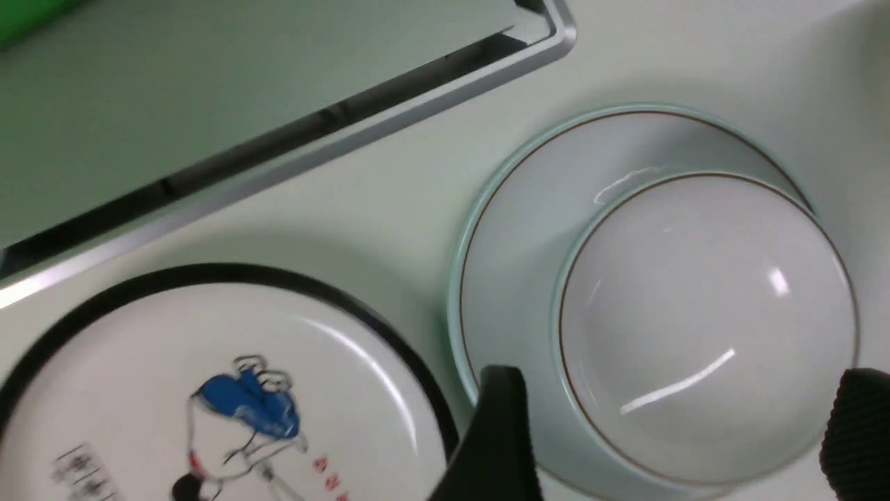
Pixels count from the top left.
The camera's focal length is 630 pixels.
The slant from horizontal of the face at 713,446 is 65°.
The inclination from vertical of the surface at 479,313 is 72°.
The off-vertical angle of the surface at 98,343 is 49°.
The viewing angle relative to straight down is 9°.
